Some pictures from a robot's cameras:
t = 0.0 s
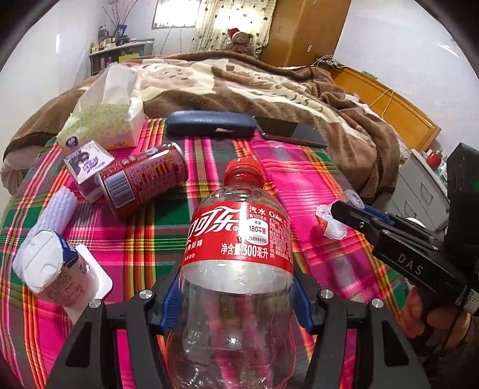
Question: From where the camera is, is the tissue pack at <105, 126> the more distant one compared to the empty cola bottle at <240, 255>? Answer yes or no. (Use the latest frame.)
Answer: yes

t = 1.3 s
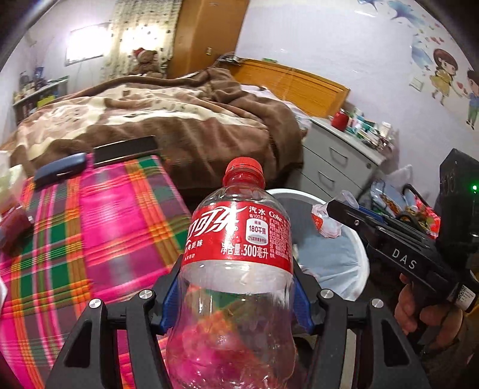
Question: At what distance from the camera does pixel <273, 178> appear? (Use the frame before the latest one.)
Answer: 0.24 m

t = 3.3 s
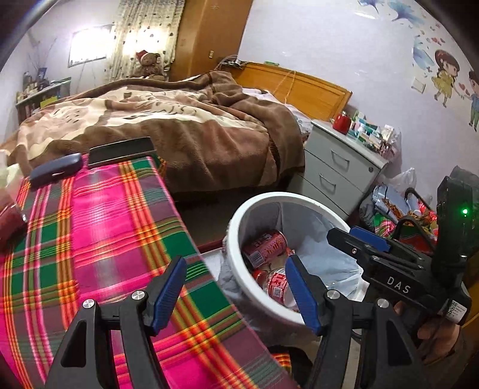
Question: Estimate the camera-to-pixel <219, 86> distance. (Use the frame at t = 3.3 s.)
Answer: 1.12 m

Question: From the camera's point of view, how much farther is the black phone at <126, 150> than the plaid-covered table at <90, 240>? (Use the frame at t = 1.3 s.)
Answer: 0.14 m

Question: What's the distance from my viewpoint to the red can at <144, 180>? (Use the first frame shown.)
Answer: 0.14 m

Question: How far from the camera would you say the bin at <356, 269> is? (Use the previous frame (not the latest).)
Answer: 0.26 m

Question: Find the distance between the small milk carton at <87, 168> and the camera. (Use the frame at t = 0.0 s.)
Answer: 0.14 m

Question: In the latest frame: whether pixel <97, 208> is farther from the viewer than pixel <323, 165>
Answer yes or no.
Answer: no

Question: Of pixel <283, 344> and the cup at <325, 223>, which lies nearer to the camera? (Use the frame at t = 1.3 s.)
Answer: pixel <283, 344>

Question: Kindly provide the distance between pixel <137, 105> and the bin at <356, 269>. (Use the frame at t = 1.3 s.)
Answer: 1.04 m

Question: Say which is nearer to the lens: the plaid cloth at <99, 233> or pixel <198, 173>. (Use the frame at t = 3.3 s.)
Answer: the plaid cloth at <99, 233>

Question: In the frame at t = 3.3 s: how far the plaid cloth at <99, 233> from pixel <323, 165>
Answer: 0.86 m

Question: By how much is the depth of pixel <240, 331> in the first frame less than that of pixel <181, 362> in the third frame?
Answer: 0.06 m

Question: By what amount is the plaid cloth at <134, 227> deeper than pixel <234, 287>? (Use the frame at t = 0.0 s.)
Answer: 0.08 m

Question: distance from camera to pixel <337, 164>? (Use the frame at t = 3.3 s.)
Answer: 0.72 m

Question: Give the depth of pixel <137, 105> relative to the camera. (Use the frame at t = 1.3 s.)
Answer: 0.71 m

